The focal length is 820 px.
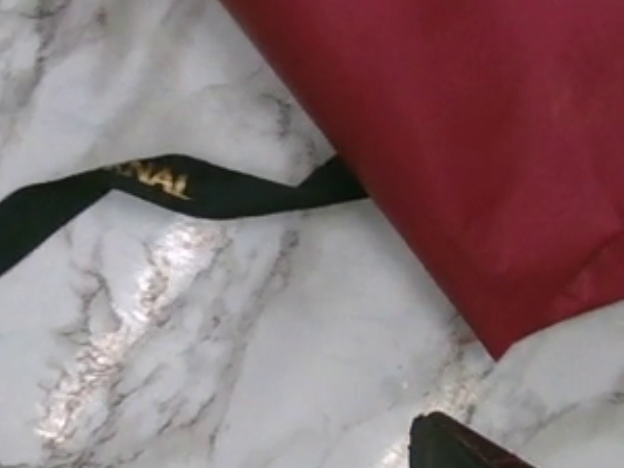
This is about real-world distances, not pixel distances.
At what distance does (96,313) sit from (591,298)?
0.197 m

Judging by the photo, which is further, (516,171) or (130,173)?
(130,173)

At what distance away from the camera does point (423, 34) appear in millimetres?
276

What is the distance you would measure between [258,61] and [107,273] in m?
0.105

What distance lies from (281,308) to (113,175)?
0.086 metres

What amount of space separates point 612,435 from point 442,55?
170mm

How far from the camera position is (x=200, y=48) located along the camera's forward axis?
0.332m

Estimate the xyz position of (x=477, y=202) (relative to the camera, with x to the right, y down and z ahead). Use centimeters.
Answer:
(5.6, -1.0, 29.2)

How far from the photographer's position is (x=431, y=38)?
0.276 metres

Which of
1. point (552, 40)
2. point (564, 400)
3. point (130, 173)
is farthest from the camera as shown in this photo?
point (564, 400)

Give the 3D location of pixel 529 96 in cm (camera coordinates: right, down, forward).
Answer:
(6.9, -4.4, 28.0)

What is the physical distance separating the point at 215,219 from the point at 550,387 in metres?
0.151

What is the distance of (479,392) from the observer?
13.21 inches

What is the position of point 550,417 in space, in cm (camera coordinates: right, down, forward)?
(9.6, 7.4, 33.6)

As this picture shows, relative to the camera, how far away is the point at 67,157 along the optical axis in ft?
1.089

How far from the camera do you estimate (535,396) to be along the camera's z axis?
0.336 metres

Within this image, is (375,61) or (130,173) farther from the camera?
(130,173)

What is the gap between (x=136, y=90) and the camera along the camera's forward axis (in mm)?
332

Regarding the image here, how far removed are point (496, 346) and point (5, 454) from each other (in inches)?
8.25

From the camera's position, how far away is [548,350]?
0.335 m

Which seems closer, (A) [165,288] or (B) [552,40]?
(B) [552,40]

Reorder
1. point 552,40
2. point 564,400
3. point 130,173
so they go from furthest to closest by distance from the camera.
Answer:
point 564,400 → point 130,173 → point 552,40

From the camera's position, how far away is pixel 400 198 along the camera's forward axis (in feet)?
0.979
